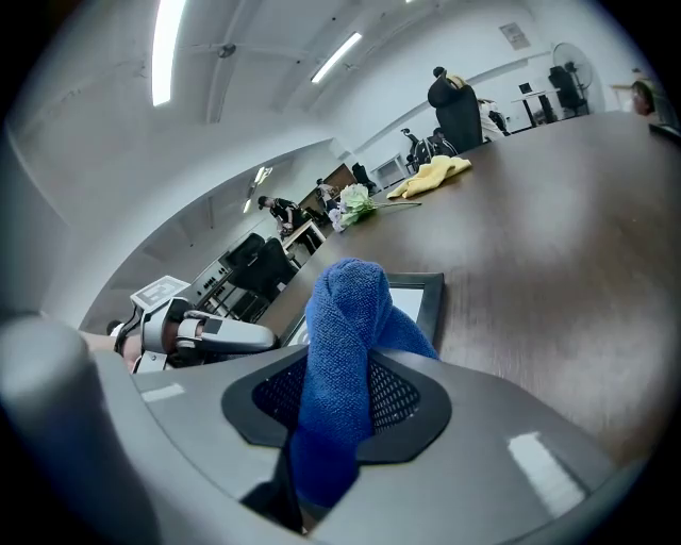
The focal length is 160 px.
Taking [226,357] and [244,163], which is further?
[244,163]

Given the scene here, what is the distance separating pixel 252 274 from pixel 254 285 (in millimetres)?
145

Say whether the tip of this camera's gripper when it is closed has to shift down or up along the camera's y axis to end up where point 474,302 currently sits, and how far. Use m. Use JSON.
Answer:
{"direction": "up", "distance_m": 0.026}

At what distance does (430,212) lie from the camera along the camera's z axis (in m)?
0.252

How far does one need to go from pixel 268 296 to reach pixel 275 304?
3.782ft

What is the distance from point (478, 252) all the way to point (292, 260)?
1.663 meters

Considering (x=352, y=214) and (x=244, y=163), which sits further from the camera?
(x=244, y=163)

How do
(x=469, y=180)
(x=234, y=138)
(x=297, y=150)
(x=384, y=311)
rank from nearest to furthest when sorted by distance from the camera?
(x=384, y=311) → (x=469, y=180) → (x=234, y=138) → (x=297, y=150)

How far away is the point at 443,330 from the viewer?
0.105m

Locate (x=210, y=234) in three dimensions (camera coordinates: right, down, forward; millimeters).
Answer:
(-4172, -1046, 4218)

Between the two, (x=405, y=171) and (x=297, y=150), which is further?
(x=405, y=171)

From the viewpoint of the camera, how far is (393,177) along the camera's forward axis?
150.65 inches

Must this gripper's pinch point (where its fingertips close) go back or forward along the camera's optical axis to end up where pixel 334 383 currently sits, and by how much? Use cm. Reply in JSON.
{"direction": "back", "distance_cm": 3.3}

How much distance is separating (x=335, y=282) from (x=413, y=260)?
0.445 feet

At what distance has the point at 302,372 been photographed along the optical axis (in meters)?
0.081

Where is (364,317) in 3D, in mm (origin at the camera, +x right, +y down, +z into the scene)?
(13, 29, 89)

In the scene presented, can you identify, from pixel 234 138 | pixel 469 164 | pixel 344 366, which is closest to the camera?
pixel 344 366

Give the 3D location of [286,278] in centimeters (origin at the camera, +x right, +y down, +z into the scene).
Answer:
(-51.5, 10.1, 146.5)

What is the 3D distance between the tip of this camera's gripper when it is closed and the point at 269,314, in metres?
0.322

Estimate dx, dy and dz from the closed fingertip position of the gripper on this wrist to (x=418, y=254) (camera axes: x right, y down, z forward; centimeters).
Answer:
(10.5, -6.9, 8.4)

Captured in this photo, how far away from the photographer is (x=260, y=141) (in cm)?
244.9

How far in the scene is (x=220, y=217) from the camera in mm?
4411

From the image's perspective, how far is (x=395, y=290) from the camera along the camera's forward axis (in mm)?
169

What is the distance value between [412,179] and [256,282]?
51.97 inches

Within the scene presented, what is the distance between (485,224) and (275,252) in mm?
1324

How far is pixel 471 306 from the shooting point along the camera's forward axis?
0.102 metres

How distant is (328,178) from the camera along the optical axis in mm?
4650
